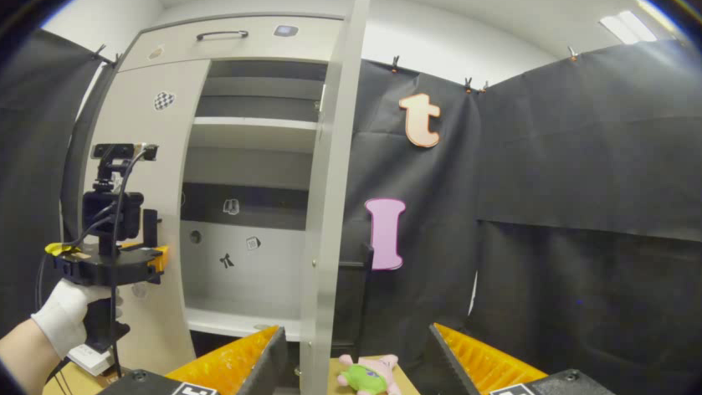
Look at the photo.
farther from camera (the spot at [407, 42] vs the spot at [283, 58]) - the spot at [407, 42]
the spot at [389, 337] depth value - 70.5 cm
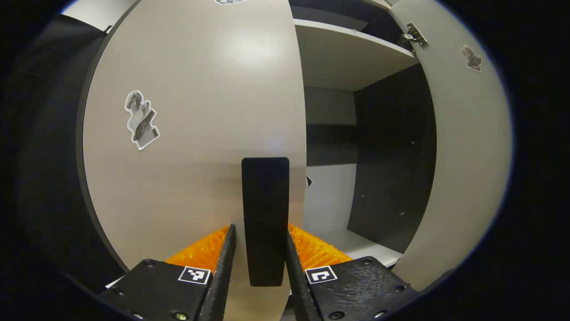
farther from camera (the spot at [285, 101] vs the black handle seen at [266, 218]) - the spot at [285, 101]
the spot at [215, 85] depth value - 12.7 cm
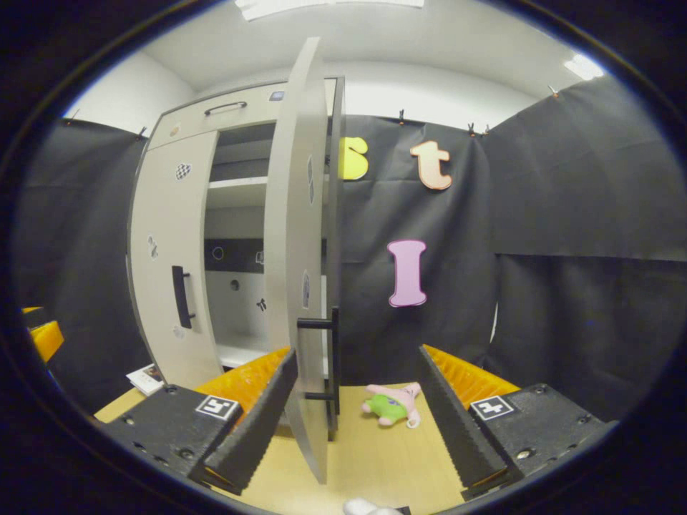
farther from camera (the spot at [179, 306] vs the plush toy seen at [390, 404]) - the plush toy seen at [390, 404]
the spot at [471, 359] depth value - 68.6 cm
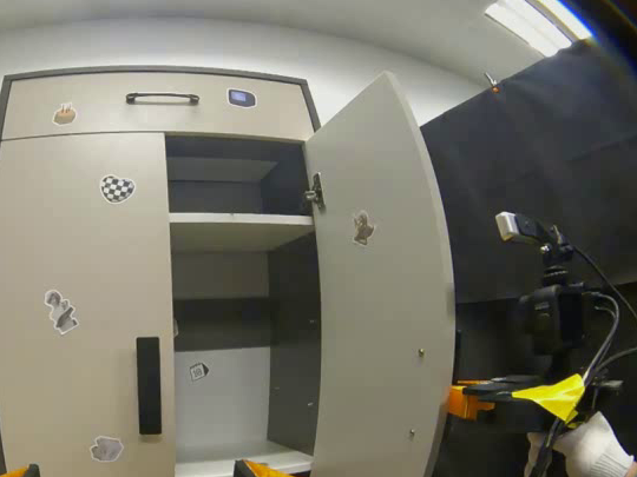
the black vertical handle seen at [149, 386] depth value - 39.0 cm
